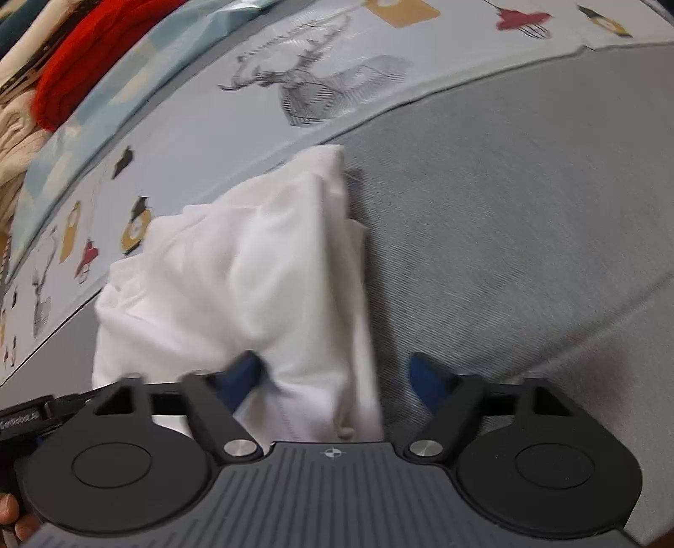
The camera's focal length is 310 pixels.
If I'm looking through this camera, how far away is the spot at <289, 274>?
1) 6.2 cm 2) 12.3 cm 3) 24.2 cm
Answer: 2)
How much farther from the viewer is the spot at <379, 35> than the spot at <508, 117>?
1) 1.9 cm 2) 3.1 cm 3) 4.9 cm 4) 8.0 cm
Answer: 4)
Which has the larger distance to the camera, the spot at <565, 213> or the spot at <212, 502>?
1) the spot at <565, 213> 2) the spot at <212, 502>
Answer: 1)
Tell me if the spot at <533, 80> is nearer to the camera than 8 cm.
1) No 2) Yes
Answer: 1)
Please determine how far apart the spot at <533, 80> and the spot at <392, 184> are.
1) 16.5 cm 2) 34.8 cm 3) 23.9 cm
Answer: 1)
depth of the spot at <392, 184>
1) 20.3 cm 2) 59.2 cm 3) 34.6 cm
Answer: 1)
How far is the spot at <565, 213> from the spot at <508, 117>?
1) 15.6 cm 2) 8.7 cm 3) 4.8 cm 4) 28.1 cm
Answer: 2)
